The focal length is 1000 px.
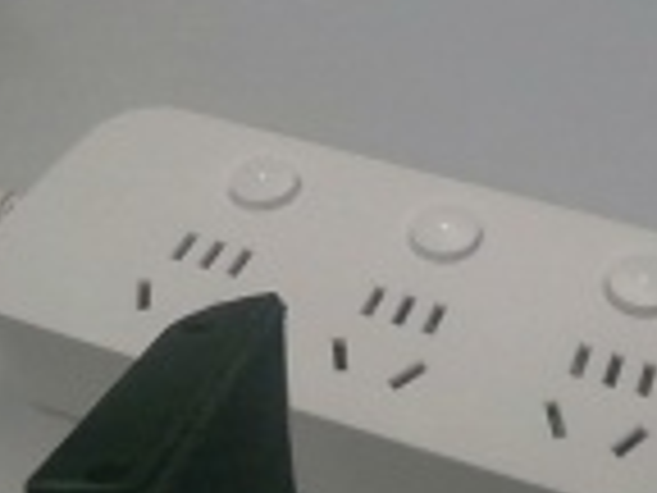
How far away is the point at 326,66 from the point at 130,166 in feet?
0.32

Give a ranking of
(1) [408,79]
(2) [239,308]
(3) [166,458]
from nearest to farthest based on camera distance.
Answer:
1. (3) [166,458]
2. (2) [239,308]
3. (1) [408,79]

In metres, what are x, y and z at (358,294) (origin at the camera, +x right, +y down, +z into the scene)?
(0.006, 0.010, 0.197)

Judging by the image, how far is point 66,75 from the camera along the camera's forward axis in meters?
0.31

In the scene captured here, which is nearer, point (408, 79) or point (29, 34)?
point (408, 79)

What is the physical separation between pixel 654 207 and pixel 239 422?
19.5cm

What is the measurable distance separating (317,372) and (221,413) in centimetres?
10.3

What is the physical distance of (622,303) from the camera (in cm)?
18.8

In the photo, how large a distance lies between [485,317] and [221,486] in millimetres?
116

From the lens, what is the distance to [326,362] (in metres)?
0.18

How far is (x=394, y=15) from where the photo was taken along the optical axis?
0.33 meters

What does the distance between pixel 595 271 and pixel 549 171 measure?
77mm

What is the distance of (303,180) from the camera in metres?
0.22

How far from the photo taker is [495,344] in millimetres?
185

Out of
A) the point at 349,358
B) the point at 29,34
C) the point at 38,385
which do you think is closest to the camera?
the point at 349,358

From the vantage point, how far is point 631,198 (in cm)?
25.8

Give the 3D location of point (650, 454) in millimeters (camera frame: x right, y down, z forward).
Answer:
(56, 36, 164)

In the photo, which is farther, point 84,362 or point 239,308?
point 84,362

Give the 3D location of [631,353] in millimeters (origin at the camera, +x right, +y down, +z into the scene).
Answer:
(57, 20, 180)

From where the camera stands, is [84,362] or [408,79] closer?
[84,362]

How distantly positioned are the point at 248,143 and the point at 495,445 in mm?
97

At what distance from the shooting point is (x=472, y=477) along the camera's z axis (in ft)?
0.56

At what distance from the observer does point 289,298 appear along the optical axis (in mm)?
198
